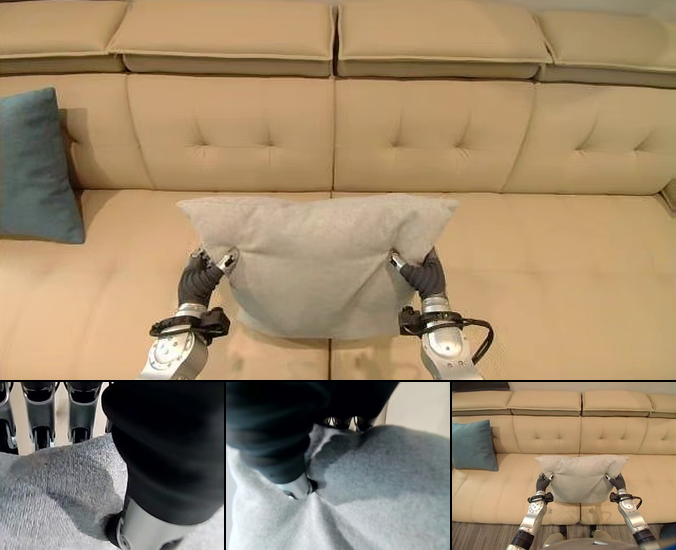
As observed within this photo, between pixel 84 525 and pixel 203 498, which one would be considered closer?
pixel 203 498

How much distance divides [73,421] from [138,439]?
102mm

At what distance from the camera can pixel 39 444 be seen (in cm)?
17.0

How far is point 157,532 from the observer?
8.6cm

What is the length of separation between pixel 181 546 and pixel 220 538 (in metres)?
0.03

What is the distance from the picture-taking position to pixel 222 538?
13.5 centimetres

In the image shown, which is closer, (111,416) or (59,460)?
(111,416)

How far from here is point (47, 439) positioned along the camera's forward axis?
0.556 feet

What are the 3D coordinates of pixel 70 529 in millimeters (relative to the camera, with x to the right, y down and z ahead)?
(-16, 25, 91)

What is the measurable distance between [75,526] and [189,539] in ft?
0.21

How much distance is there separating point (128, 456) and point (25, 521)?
0.04 metres

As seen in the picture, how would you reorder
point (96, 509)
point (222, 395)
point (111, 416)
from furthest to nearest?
point (96, 509), point (111, 416), point (222, 395)

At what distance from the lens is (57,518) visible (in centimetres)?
8.9

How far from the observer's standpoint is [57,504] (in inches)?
3.59

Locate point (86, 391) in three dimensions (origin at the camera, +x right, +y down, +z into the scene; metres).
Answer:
(-0.014, -0.041, 0.133)

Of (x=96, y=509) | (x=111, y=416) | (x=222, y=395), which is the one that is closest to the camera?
(x=222, y=395)

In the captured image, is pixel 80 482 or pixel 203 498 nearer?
pixel 203 498

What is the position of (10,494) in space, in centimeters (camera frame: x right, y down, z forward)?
(-3.8, 1.0, 8.3)

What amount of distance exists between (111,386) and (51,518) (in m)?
0.05

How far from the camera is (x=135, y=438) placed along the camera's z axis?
2.64 inches

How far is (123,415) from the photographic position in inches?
2.58

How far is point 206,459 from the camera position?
58mm
